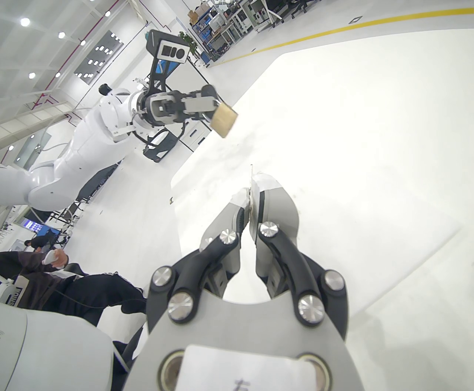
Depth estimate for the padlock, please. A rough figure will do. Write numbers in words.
twenty-eight centimetres
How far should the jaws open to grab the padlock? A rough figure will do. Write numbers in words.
four centimetres
